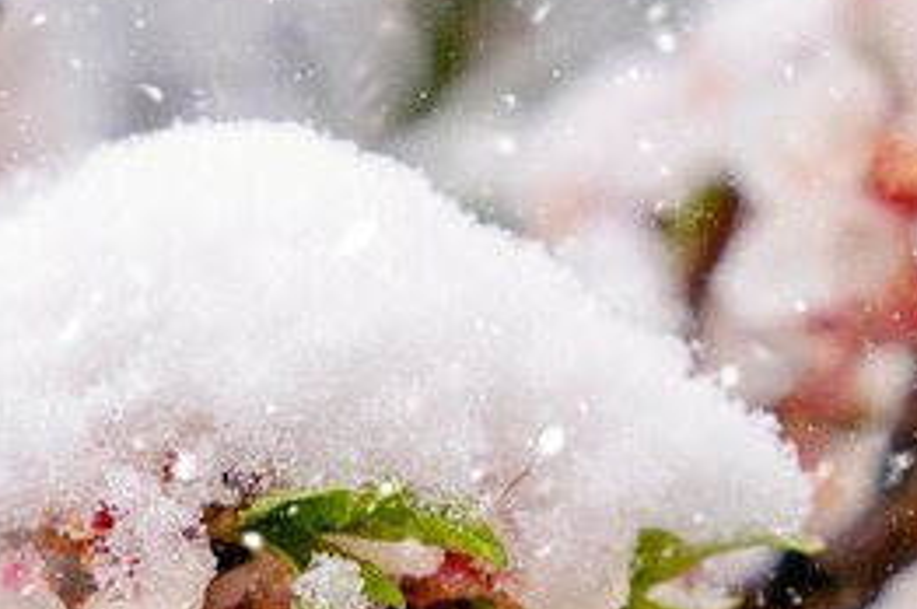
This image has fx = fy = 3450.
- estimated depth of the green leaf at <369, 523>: 26.7 centimeters
